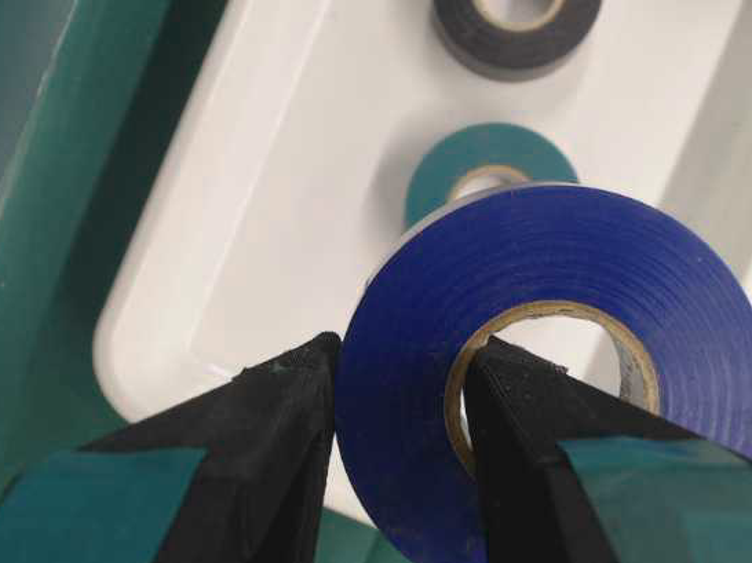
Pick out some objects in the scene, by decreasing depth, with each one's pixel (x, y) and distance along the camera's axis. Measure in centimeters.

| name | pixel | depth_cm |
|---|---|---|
| black tape roll | [489, 46] | 34.4 |
| teal tape roll | [510, 153] | 34.3 |

